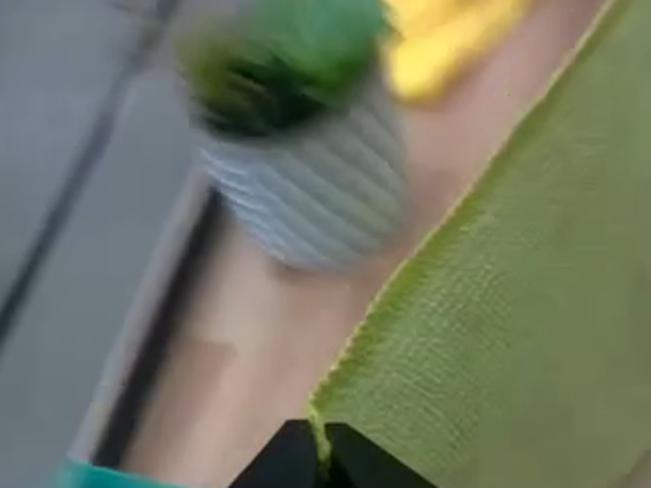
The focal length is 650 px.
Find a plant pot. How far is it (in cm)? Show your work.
Pixel: (308, 181)
Edge pixels: (237, 217), (403, 154)
Size in pixels = √((403 - 237)² + (217 - 154)²) = 178 px
Physical size ≈ 11.4 cm
Distance from the camera = focal length · physical size / size in pixels = 650 · 11.4 / 178 = 41.6 cm
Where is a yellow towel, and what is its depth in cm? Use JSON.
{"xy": [457, 7], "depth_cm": 53.8}
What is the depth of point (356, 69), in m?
0.362
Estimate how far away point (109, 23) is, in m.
2.385
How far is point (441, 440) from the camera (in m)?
0.138
